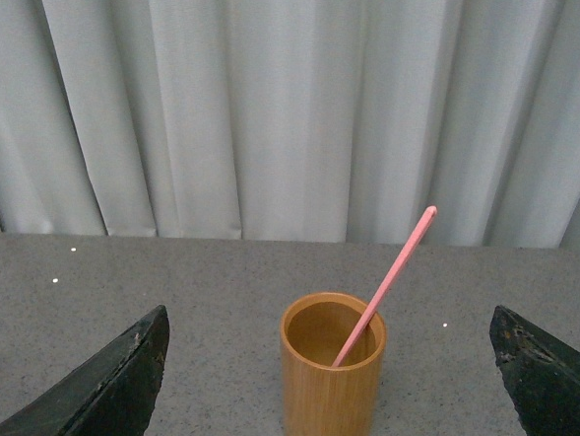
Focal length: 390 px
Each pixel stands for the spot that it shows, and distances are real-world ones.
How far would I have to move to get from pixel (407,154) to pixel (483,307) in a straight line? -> 23.5 centimetres.
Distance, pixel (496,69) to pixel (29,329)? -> 68.6 centimetres.
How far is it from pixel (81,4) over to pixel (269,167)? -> 30.7 centimetres.
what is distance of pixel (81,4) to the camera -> 46.7 centimetres.
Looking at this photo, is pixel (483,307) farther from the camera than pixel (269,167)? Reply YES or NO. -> NO.
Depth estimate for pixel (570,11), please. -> 51.1 centimetres.
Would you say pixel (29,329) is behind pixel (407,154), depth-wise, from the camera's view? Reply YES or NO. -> NO.
